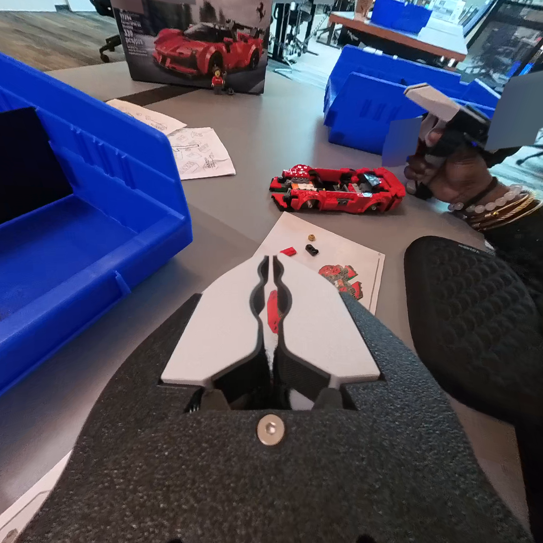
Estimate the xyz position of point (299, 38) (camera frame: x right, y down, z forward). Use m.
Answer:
(0.453, -3.783, 3.705)

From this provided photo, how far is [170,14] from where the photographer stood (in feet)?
1.270

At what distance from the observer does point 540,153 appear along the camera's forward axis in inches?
105.18

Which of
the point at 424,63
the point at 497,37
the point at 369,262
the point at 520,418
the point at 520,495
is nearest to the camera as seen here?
the point at 520,495

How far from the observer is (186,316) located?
8.5 cm

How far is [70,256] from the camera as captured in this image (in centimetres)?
19.0

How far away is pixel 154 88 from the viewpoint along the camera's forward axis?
1.436 ft

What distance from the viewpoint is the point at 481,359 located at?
17.9 cm

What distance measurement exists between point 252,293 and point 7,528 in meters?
0.156

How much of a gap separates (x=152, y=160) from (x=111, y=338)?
0.412 ft

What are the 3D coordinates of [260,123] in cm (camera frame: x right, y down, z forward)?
(-2.1, -27.3, 41.9)

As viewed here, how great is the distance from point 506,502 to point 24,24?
16.016 ft

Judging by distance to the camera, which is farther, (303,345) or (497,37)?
(497,37)

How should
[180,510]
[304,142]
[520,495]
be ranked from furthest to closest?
[304,142] > [520,495] > [180,510]

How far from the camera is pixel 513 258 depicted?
29.3 centimetres

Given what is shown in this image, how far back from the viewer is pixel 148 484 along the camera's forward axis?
4.3cm

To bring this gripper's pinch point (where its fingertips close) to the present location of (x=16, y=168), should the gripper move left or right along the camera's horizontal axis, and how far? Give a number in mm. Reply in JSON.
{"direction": "left", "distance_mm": 208}

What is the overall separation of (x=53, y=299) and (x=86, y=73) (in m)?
0.544

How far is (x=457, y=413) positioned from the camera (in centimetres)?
16.8

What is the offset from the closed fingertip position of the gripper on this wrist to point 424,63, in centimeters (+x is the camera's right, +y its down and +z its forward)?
(89.2, -120.0, 117.9)

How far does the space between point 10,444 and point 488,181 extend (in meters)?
0.502

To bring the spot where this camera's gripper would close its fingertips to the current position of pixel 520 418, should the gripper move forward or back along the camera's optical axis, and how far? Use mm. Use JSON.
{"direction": "forward", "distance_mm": 20}

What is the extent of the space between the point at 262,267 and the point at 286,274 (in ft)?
0.048

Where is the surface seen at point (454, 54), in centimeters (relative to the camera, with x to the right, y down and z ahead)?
(92.8, -109.8, 115.4)

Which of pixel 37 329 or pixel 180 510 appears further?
pixel 37 329

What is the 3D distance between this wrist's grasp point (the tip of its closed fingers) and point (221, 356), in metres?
0.083

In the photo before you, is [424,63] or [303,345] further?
[424,63]
